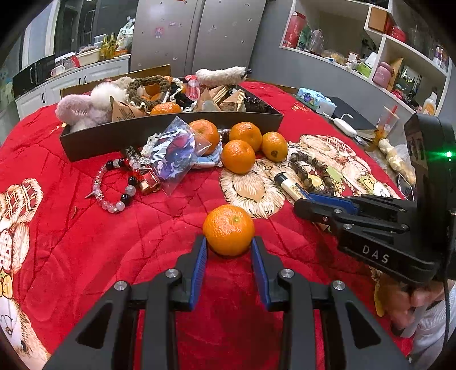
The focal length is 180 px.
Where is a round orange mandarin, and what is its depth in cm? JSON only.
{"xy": [228, 230], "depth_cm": 11.4}
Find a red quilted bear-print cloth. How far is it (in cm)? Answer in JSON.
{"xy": [85, 227], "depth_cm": 10.9}
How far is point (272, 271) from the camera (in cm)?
8.2
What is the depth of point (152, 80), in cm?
19.9
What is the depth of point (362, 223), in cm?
10.0
